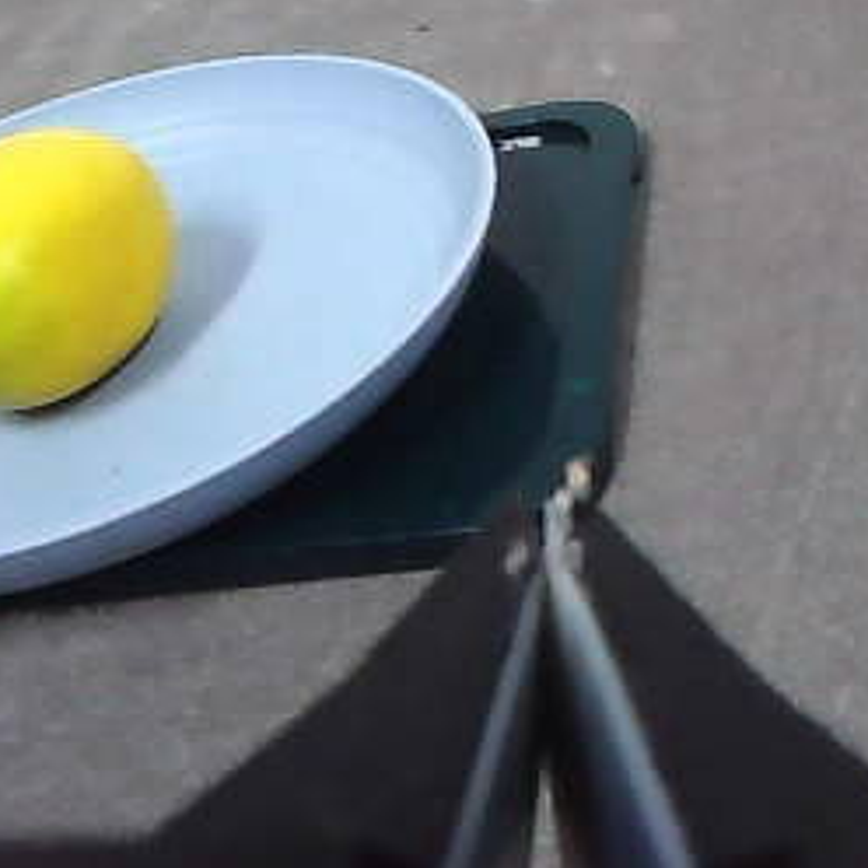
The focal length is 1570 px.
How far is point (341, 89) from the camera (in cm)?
41.8
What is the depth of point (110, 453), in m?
0.341
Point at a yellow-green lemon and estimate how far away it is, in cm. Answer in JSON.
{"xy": [33, 271], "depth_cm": 33.0}
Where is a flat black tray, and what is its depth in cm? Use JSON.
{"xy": [519, 414], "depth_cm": 32.5}
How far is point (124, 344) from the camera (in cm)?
35.4
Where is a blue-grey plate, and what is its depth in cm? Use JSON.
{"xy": [348, 204], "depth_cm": 39.6}
